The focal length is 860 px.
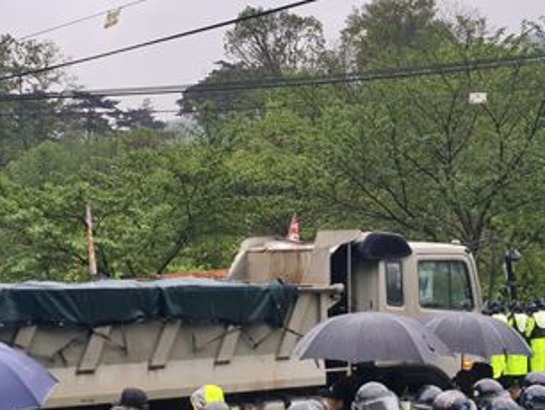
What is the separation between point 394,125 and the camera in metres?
20.1

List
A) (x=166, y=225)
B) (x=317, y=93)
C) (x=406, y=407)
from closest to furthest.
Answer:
(x=406, y=407)
(x=166, y=225)
(x=317, y=93)

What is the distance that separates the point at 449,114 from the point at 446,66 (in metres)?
1.13

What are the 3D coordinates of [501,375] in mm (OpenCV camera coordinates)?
(3737, 2770, 13742)

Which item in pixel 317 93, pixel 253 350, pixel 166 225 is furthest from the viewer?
pixel 317 93

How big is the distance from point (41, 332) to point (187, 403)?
1.88m

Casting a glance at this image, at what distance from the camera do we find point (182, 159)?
18.9 meters

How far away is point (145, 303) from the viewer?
9.14 m

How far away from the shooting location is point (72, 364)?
8740 mm

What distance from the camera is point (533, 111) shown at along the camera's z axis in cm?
1992

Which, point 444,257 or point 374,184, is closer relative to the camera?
point 444,257

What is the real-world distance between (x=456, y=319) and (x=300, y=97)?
1647 cm

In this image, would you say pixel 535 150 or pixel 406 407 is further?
pixel 535 150

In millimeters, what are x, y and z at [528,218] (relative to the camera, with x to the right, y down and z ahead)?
(5811, 298, 19348)

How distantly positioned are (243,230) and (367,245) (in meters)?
8.72

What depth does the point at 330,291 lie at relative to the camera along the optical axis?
10.6 meters

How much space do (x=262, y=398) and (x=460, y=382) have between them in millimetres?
3255

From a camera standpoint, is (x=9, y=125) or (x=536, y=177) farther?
(x=9, y=125)

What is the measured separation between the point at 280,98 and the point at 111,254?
9731 millimetres

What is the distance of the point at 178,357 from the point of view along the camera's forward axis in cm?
940

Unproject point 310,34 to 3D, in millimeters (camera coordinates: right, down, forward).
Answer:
(2194, -9531, 49359)

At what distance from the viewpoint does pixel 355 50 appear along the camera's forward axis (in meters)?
48.6

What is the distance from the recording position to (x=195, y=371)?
31.0 ft
